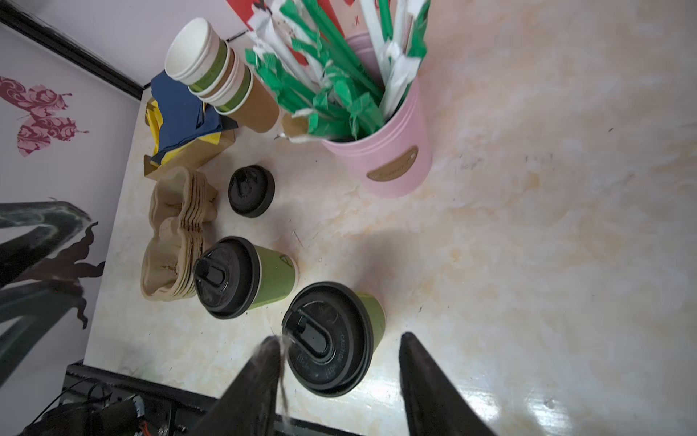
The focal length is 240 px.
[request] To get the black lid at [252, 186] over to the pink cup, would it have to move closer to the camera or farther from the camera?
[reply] closer
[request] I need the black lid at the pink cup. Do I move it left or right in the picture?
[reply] right
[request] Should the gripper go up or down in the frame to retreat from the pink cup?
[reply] down
